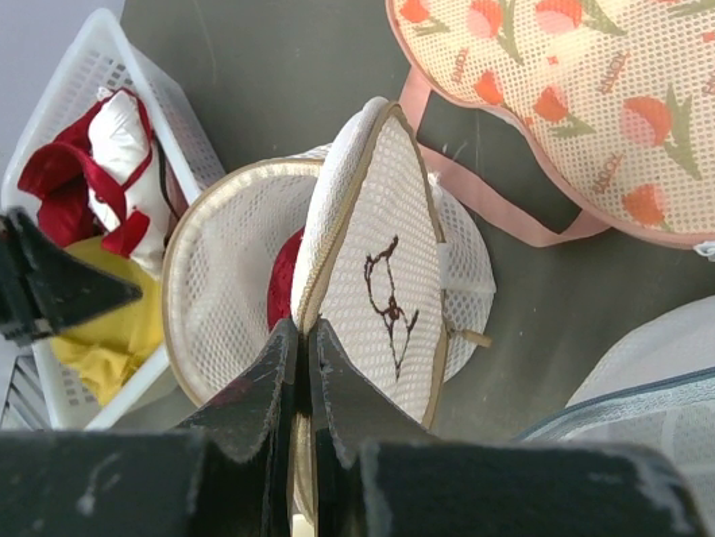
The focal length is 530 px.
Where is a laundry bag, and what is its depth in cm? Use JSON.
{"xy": [393, 263], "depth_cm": 19.3}
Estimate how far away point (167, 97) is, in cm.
50.8
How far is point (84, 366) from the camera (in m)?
0.451
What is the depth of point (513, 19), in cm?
31.9
